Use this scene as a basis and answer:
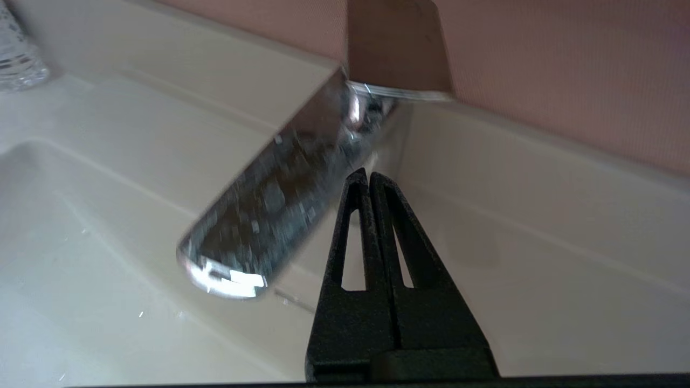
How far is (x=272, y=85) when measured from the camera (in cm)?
28.6

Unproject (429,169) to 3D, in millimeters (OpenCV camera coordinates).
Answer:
(64, -20, 266)

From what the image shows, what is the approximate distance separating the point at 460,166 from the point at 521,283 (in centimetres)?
9.1

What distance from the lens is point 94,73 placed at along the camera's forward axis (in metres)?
0.409

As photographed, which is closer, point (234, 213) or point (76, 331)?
point (234, 213)

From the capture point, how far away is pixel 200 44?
0.294 metres

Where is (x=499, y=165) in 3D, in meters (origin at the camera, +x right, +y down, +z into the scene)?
(0.104, -0.020, 0.236)

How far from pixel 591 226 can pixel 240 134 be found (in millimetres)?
289

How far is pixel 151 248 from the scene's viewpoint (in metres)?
0.313

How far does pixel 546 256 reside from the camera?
249mm

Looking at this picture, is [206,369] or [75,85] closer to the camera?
[206,369]

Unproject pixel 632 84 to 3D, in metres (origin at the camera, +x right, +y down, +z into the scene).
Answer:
(0.149, -0.057, 0.179)

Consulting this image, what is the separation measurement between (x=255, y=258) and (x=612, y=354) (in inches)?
8.89

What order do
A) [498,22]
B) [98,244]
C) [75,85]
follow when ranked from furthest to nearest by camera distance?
[75,85]
[98,244]
[498,22]

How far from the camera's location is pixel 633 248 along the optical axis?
0.229 metres

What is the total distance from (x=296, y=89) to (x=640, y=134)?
0.747 feet

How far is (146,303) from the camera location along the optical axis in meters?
0.327

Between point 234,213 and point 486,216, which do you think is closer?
point 234,213

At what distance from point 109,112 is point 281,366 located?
29.0 centimetres

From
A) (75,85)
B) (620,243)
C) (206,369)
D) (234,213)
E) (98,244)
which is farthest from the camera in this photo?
(75,85)

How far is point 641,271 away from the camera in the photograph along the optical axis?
23.7 centimetres

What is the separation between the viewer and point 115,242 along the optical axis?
13.25 inches

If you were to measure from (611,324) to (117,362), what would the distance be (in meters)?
0.381
